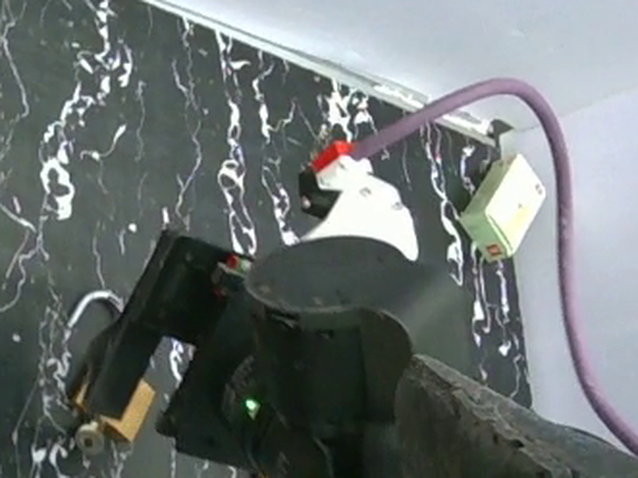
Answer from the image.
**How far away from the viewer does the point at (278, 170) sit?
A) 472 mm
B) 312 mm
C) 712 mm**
C)

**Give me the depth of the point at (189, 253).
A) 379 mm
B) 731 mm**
A)

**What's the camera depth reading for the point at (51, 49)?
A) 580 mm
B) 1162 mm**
A)

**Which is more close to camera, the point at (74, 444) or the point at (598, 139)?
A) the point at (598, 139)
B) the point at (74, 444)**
B)

